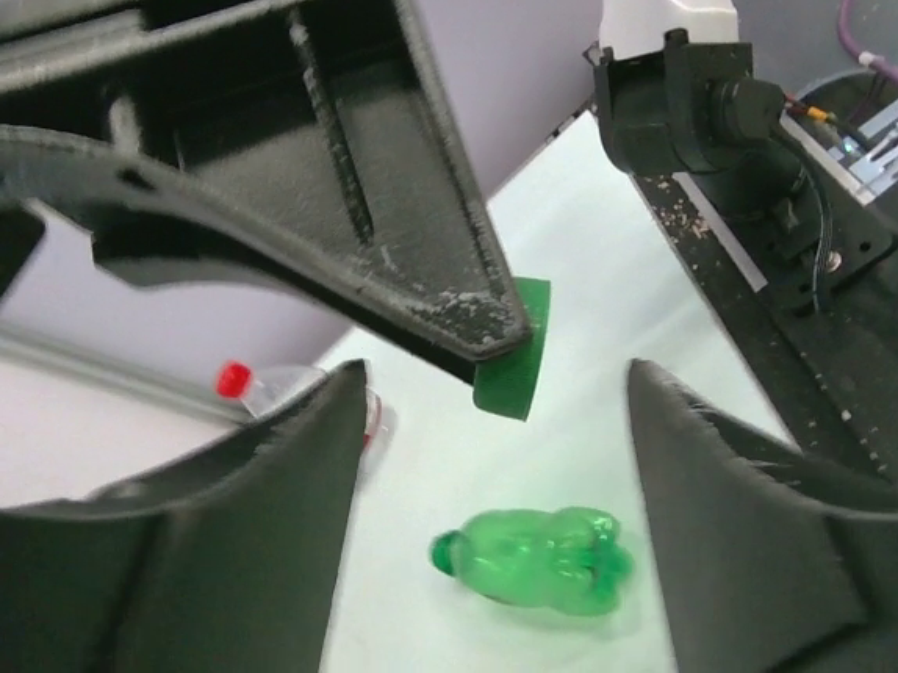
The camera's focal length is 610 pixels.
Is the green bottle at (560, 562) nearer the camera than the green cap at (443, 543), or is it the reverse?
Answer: The closer one is the green bottle.
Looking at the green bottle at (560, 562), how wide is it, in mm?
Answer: Around 57 mm across.
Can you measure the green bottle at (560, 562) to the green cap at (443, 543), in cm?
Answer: About 12.4 cm, straight-line.
